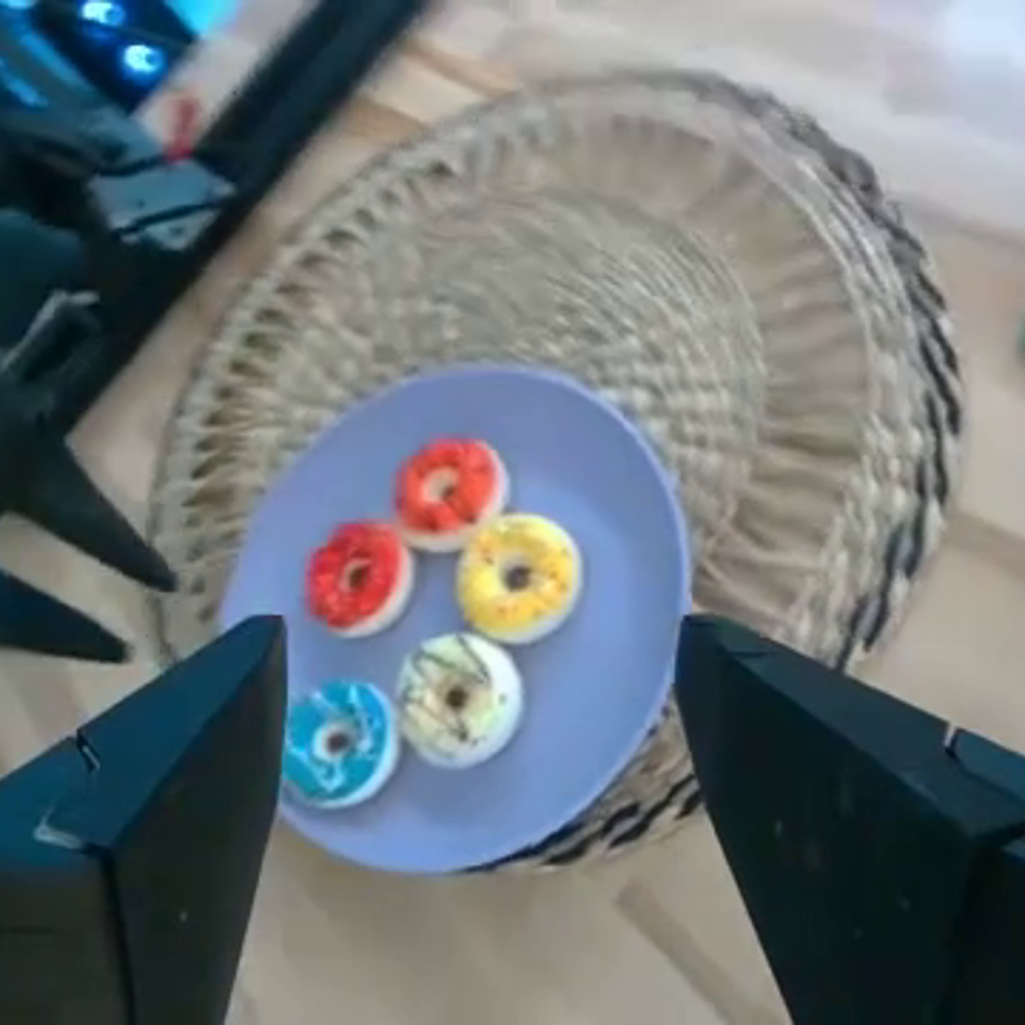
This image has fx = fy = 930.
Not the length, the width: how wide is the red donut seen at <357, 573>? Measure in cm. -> 4.8 cm
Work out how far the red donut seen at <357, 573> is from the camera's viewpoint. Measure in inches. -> 14.9 in
